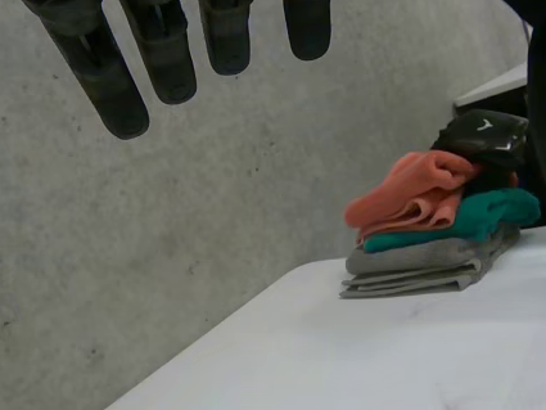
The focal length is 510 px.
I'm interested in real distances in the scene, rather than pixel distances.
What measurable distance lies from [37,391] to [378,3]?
127.8 cm

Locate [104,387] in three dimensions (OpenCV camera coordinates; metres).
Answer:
(-0.235, 0.256, 0.712)

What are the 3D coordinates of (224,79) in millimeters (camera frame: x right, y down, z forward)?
(-89, -234, 979)

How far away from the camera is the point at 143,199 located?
32.03 inches

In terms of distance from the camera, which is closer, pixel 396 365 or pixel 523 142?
pixel 396 365

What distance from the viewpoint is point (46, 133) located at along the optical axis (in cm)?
73.0

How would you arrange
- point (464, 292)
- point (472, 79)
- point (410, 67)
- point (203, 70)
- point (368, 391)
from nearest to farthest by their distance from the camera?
point (368, 391), point (464, 292), point (203, 70), point (410, 67), point (472, 79)

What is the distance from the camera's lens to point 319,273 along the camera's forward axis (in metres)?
0.916

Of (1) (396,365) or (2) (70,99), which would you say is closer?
(1) (396,365)

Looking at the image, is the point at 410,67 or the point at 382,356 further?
the point at 410,67

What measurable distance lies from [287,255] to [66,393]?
47.7cm

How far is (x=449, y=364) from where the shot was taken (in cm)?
45.5

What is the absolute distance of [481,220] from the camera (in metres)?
0.584

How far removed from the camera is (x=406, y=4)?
5.167ft

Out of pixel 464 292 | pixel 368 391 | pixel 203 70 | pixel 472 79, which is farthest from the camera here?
pixel 472 79

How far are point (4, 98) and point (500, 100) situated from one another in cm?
156.6

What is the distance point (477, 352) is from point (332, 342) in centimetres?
19.4

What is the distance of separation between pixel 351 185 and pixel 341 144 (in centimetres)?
10.1

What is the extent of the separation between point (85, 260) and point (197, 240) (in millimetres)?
193

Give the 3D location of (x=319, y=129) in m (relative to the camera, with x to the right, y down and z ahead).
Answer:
(0.107, -0.171, 1.156)

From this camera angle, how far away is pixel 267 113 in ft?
3.439

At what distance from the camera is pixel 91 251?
29.15 inches

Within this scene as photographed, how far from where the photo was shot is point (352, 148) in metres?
1.239
